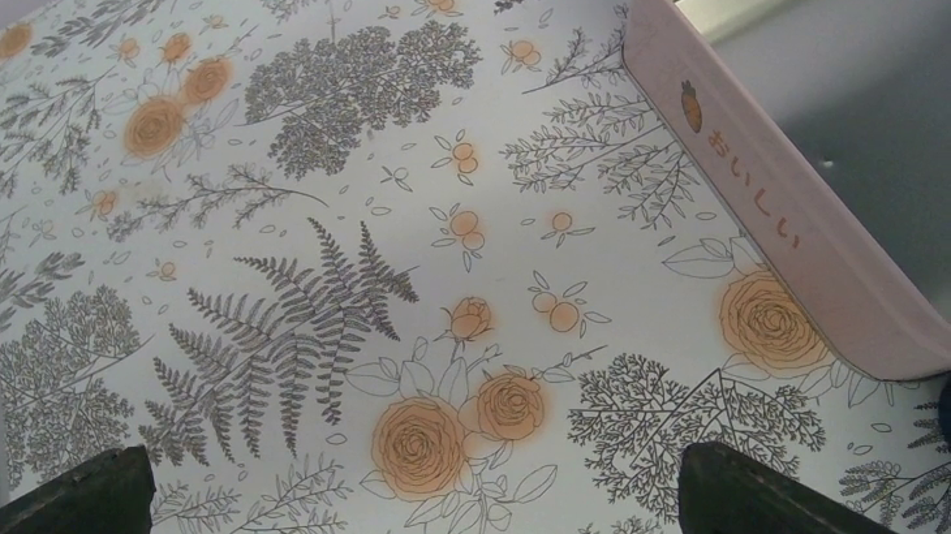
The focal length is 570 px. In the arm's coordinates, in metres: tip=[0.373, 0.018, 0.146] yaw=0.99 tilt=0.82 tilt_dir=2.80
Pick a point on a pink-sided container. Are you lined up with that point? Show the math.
Pink-sided container: pixel (883, 327)
Where the gripper would land if it went straight down: (501, 478)
Offset right in the image ≈ 0.122 m
Offset up in the image ≈ 0.042 m
Image right, in the arm's axes = (cos(yaw), sin(yaw)) = (cos(0.99), sin(0.99)) = (0.549, 0.836)
Image up, in the arm's axes = (-sin(yaw), cos(yaw)) = (-0.836, 0.549)
Move = offset right * image right + offset up * image up = 0.122 * (0.549, 0.836) + 0.042 * (-0.836, 0.549) = (0.032, 0.125) m
Target = tip + move = (0.373, 0.018) + (0.032, 0.125) = (0.405, 0.143) m
Length of the move = sqrt(0.032^2 + 0.125^2) = 0.129 m
Lined up (within 0.02 m)? 0.129 >= 0.02, so no
